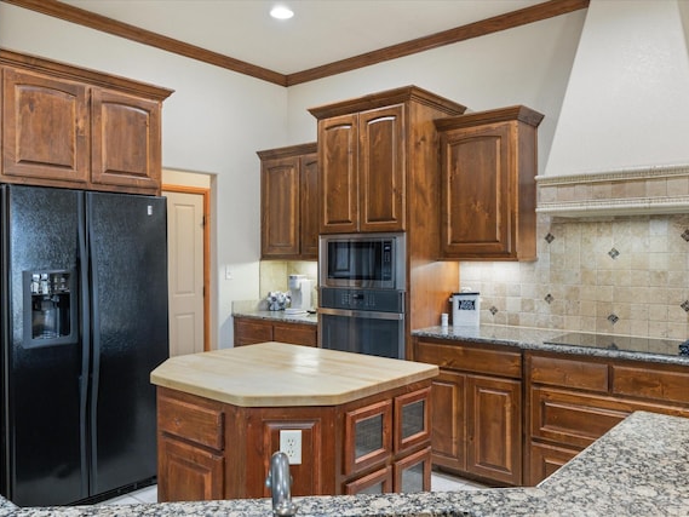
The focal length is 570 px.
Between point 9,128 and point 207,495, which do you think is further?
point 9,128

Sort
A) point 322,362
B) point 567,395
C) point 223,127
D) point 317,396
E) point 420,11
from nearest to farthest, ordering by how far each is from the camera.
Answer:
point 317,396 → point 322,362 → point 567,395 → point 420,11 → point 223,127

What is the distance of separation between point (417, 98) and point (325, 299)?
5.23ft

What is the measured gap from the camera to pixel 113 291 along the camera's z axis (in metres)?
3.42

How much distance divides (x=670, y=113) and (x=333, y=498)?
287cm

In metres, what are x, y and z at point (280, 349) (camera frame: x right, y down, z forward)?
(-0.34, 0.48, 3.04)

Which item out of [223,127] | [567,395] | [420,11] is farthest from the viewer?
[223,127]

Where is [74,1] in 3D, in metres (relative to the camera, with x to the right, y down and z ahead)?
(-1.83, -1.74, 3.95)

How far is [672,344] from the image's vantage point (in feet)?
10.5

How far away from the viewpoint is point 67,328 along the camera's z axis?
325 centimetres

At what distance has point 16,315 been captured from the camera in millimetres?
3044

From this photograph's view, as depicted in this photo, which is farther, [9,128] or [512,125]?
[512,125]

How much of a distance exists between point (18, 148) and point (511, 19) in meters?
3.28

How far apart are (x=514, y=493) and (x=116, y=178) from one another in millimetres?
3105

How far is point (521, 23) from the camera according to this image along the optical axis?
13.2 ft

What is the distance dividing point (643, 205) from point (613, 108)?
59cm

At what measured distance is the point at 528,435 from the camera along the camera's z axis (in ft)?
11.0

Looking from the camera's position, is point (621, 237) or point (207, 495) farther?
point (621, 237)

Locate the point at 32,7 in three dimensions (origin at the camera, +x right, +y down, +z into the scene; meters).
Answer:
(-2.08, -1.67, 3.88)

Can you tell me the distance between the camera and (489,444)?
3.51 metres

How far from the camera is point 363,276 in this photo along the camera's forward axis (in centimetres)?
408

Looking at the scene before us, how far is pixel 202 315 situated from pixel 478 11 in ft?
12.5

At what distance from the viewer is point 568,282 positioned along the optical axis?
3.80 metres
